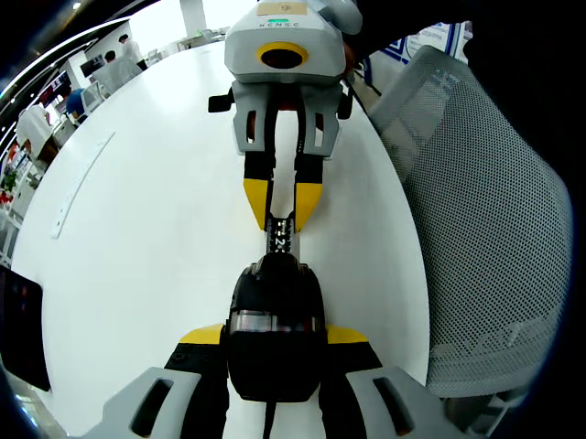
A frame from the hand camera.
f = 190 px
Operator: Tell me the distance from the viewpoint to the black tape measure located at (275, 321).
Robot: 7.4 cm
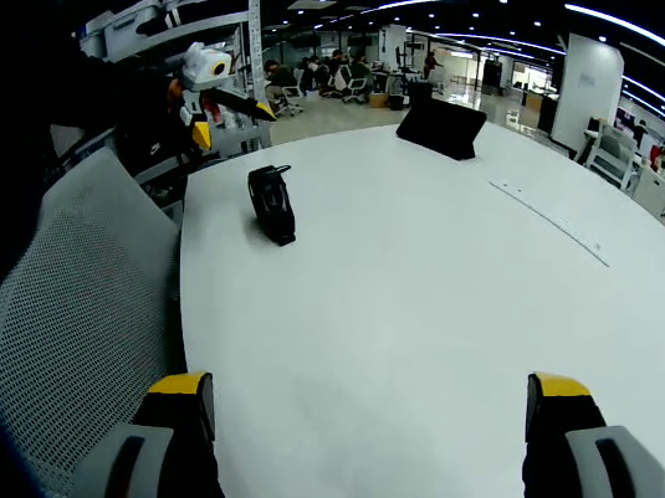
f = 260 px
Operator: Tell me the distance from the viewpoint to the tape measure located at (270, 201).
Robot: 33.3 cm
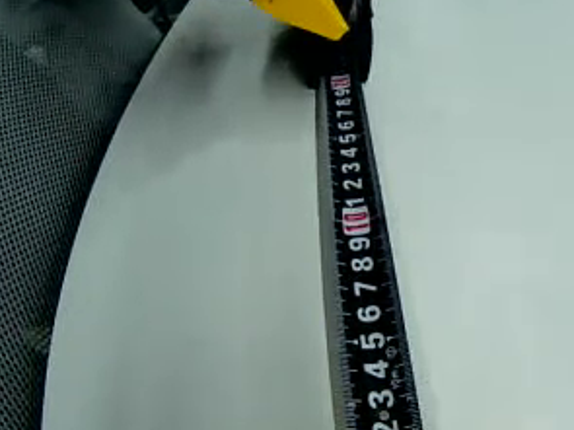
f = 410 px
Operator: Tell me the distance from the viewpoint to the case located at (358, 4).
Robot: 19.9 cm
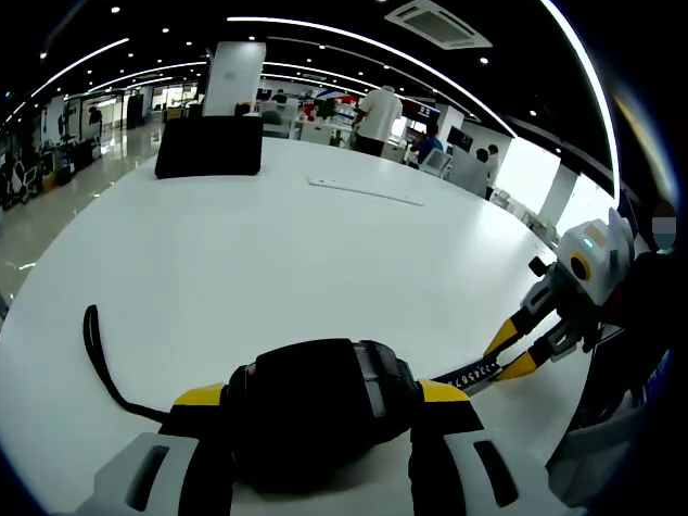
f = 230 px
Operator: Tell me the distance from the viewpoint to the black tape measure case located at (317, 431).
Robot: 5.7 cm
